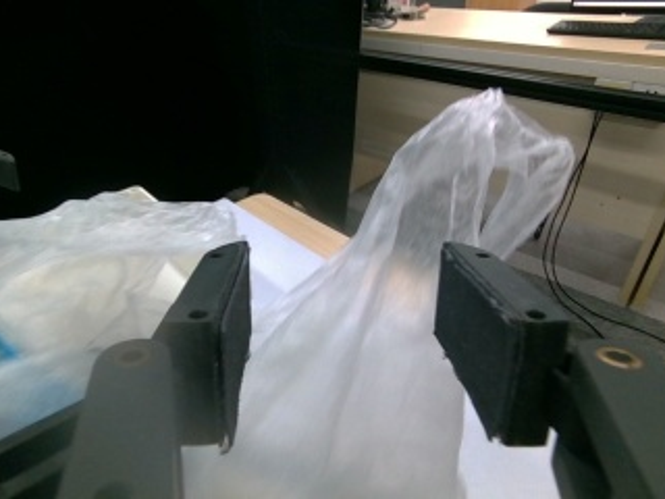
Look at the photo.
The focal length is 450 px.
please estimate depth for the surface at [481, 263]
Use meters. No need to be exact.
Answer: approx. 0.09 meters
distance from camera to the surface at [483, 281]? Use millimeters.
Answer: approx. 87 millimeters
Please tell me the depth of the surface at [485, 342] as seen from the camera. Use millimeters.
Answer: approx. 83 millimeters
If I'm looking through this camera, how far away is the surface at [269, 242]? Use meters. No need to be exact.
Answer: approx. 0.64 meters
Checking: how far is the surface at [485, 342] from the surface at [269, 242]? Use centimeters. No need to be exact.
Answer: approx. 57 centimeters
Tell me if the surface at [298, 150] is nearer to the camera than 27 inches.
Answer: no
